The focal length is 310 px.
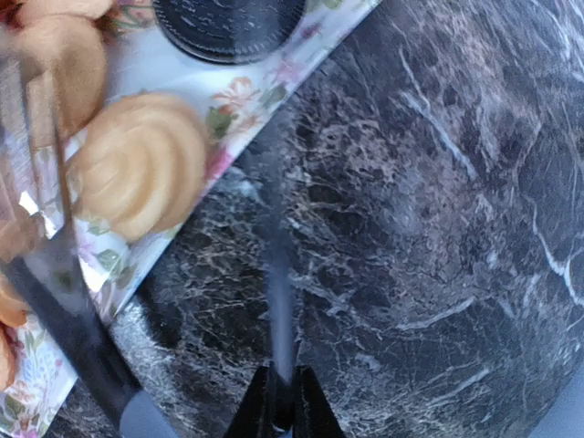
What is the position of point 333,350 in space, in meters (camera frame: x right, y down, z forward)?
(0.019, 0.050, 0.111)

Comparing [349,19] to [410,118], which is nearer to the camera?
[349,19]

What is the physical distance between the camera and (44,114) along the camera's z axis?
69mm

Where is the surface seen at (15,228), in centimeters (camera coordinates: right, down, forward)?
(-8.5, 0.3, 7.4)

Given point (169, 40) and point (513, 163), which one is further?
point (513, 163)

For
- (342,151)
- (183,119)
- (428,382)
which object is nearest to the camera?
(183,119)

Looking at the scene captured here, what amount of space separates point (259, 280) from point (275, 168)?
3.7 cm

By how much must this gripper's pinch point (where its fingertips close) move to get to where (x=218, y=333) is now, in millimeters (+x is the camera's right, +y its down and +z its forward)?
(-23, -12, 9)

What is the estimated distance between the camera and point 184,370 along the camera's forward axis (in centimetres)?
10.2

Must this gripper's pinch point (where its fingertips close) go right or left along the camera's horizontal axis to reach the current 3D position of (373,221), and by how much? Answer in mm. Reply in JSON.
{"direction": "right", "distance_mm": 31}

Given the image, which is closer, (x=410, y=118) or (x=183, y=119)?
(x=183, y=119)

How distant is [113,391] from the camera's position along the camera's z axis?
3.64 inches

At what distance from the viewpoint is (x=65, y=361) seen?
8.5cm

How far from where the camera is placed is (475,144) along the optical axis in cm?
11.1

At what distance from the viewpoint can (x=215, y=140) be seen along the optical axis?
8.7 cm

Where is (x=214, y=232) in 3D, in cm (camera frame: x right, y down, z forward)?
(-2.2, 0.4, 9.8)

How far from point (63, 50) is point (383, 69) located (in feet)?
0.348

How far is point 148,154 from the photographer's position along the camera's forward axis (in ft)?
0.230

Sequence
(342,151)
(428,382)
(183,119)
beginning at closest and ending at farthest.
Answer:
1. (183,119)
2. (342,151)
3. (428,382)

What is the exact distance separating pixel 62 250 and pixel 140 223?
0.036 meters

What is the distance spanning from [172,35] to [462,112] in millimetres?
109

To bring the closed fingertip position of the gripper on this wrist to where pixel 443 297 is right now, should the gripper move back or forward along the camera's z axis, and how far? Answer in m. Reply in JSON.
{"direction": "forward", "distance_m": 0.023}

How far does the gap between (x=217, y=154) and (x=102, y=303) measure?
2.30 inches

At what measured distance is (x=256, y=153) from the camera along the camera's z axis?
9.7cm

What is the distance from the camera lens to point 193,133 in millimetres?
74

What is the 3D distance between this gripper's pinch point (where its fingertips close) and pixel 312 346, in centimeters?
1.9

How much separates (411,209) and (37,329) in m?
0.145
